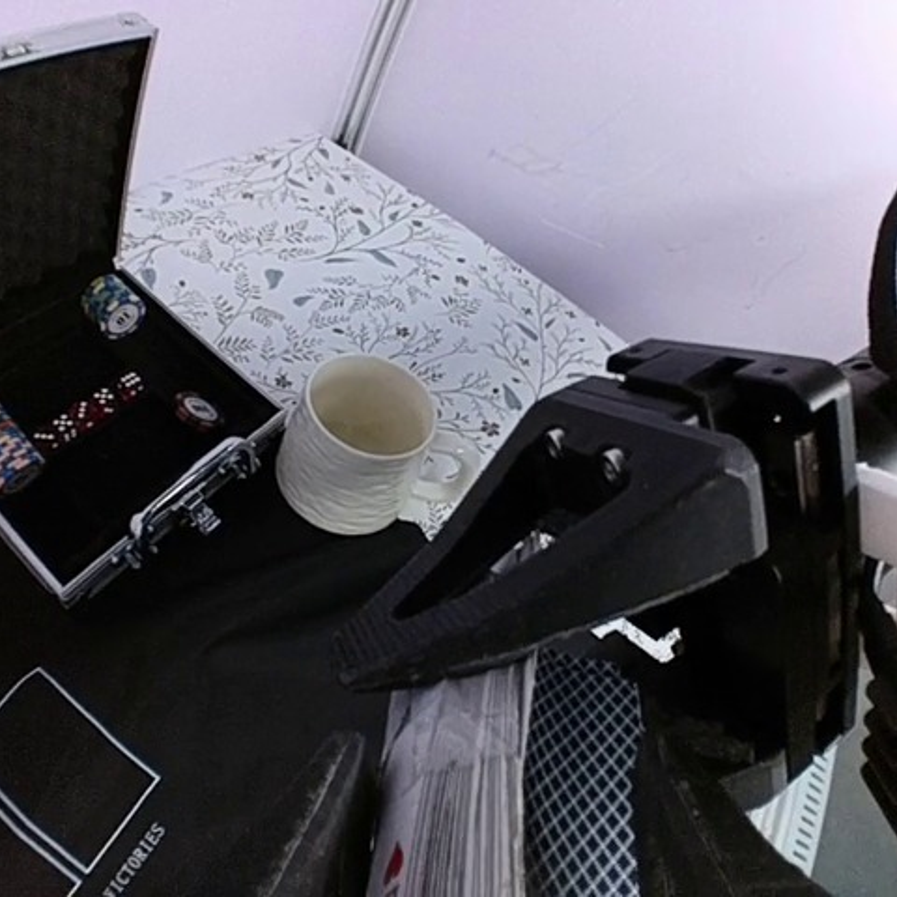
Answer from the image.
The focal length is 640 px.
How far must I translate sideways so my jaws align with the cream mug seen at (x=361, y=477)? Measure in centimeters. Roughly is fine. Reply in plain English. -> Lining my fingers up with the cream mug seen at (x=361, y=477) takes a sideways move of 9 cm to the left.
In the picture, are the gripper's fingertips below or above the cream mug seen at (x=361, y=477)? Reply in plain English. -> In the picture, the gripper's fingertips are below the cream mug seen at (x=361, y=477).
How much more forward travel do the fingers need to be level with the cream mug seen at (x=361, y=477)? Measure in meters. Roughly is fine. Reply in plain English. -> The remaining forward travel before the fingers are even with the cream mug seen at (x=361, y=477) is 0.27 m.
